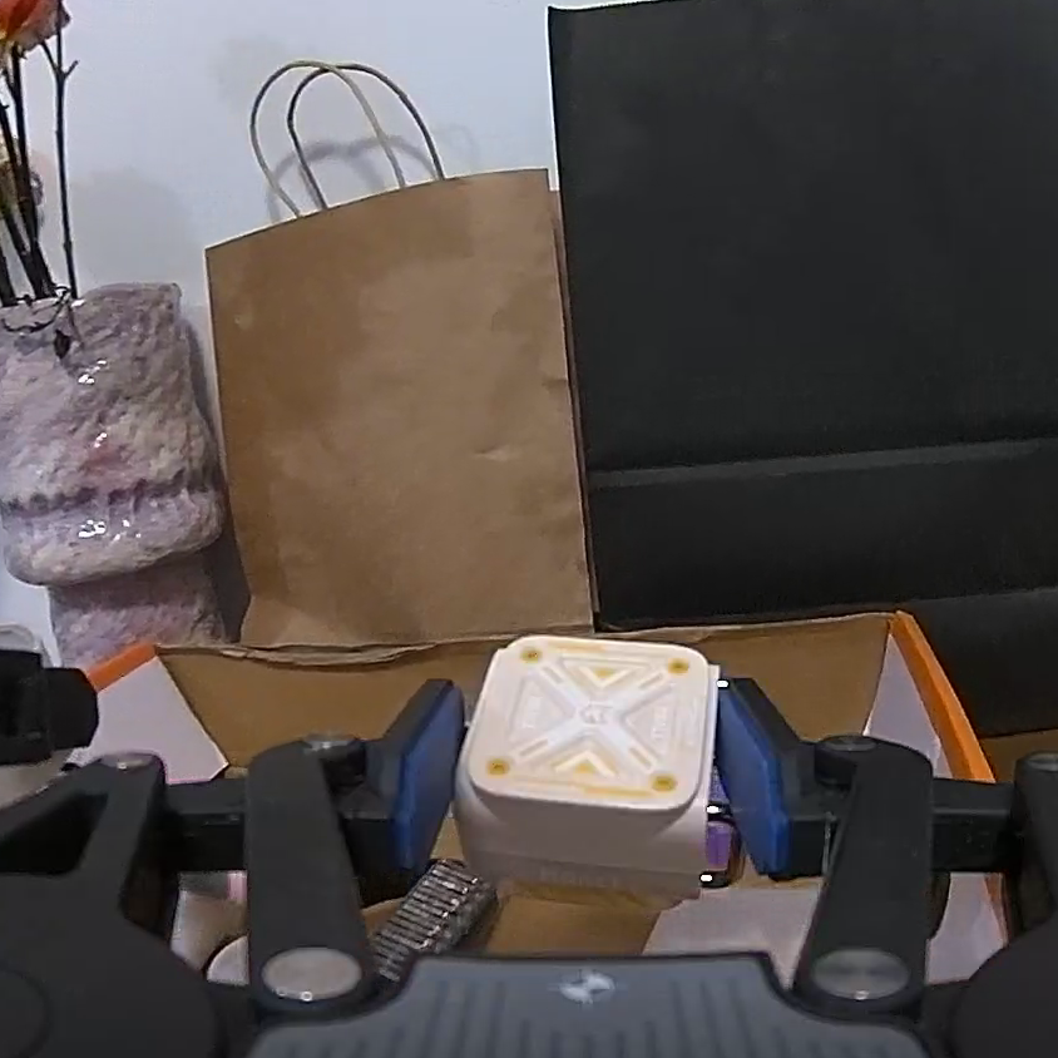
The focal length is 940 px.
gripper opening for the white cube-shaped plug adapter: 3.3 centimeters.
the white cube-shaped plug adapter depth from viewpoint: 11.9 centimeters.
